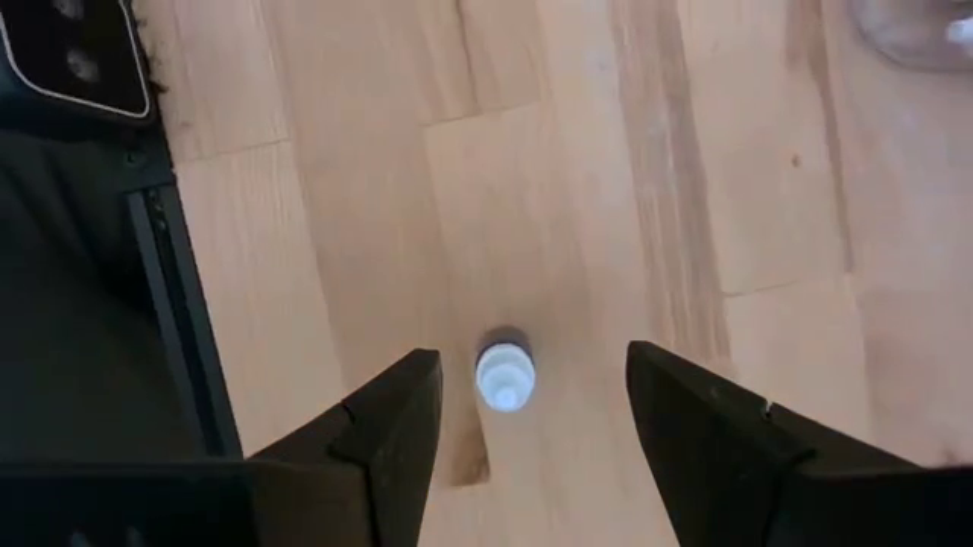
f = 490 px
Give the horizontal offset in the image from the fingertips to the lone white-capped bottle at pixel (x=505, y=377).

Left by 0.006 metres.

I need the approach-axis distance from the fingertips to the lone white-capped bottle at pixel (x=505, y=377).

0.031 metres.

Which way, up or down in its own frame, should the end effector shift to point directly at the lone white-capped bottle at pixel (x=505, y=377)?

Down.

